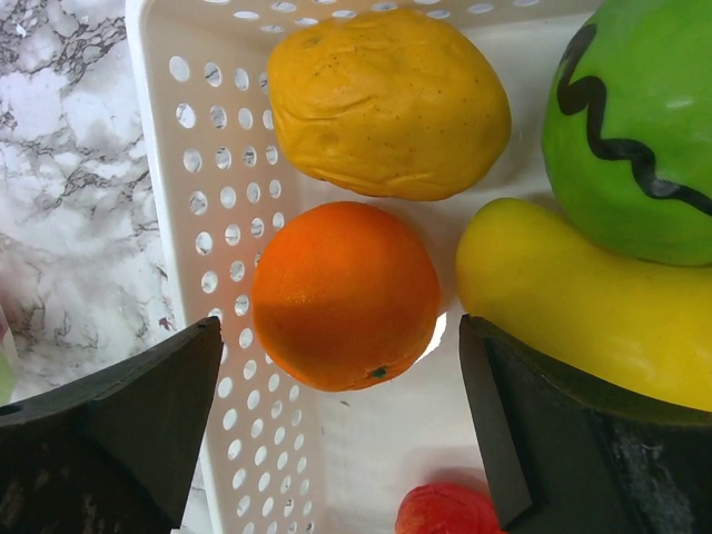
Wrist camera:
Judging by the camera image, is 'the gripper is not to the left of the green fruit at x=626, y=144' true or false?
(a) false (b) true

a

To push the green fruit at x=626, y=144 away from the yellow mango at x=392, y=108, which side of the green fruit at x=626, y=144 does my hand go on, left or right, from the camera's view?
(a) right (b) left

b

